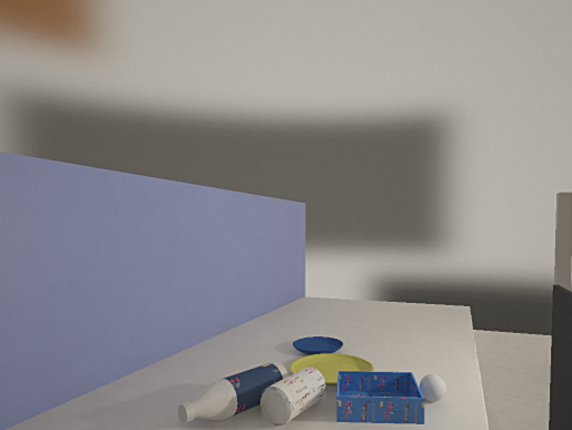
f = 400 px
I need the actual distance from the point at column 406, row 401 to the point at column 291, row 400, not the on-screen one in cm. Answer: 20
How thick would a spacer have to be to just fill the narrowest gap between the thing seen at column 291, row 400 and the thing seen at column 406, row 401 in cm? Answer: 2
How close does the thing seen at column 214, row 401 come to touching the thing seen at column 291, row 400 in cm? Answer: 1
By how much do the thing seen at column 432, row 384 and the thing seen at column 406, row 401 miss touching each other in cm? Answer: 1
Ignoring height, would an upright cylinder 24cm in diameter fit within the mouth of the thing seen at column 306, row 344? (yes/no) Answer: no
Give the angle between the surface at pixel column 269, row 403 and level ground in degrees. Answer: 90
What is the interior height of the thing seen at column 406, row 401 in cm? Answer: 4
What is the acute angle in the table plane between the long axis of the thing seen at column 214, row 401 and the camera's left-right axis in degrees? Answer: 44
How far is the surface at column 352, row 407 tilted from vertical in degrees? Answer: 0
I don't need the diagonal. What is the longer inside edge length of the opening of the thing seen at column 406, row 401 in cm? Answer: 14
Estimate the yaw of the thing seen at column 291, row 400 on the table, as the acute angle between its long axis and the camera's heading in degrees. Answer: 37
